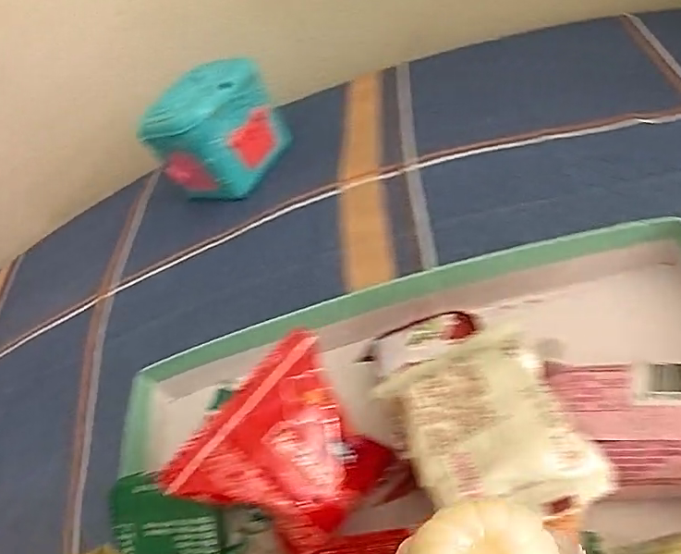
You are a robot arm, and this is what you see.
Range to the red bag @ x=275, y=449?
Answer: 18.9 cm.
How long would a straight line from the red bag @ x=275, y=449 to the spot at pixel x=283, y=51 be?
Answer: 40.3 cm.
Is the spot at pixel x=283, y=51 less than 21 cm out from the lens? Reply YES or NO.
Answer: NO.
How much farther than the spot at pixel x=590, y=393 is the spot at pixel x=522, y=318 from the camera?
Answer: 7.3 cm.
